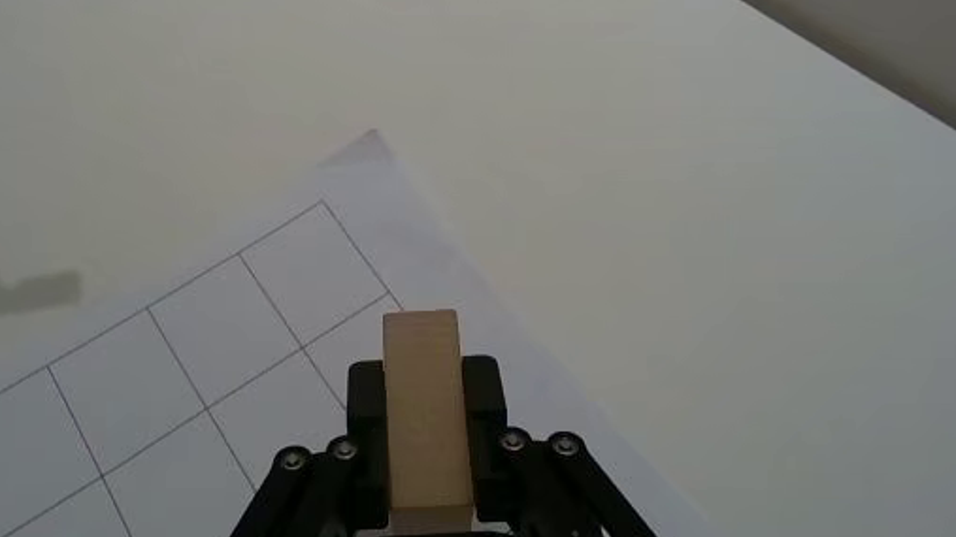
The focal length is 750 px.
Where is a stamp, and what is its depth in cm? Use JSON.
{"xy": [423, 419], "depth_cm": 16.1}
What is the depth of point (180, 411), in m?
0.22
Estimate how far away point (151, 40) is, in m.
0.30
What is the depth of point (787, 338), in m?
0.23
